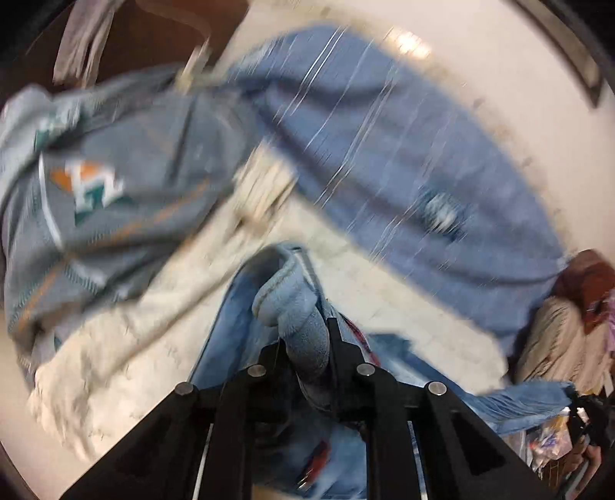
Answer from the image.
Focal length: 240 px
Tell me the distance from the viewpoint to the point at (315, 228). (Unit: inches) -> 16.3 in.
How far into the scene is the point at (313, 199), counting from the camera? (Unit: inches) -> 17.1 in.
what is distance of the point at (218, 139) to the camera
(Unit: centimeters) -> 34.4 cm.
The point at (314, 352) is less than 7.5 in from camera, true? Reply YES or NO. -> YES.
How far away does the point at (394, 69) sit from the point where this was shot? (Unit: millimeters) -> 360 mm.
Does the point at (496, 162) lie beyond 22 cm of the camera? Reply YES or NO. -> YES.
